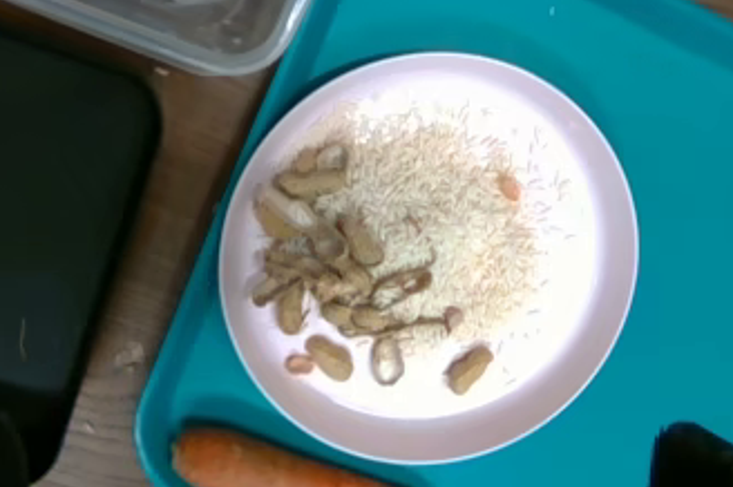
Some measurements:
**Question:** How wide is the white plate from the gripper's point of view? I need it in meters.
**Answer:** Around 0.185 m

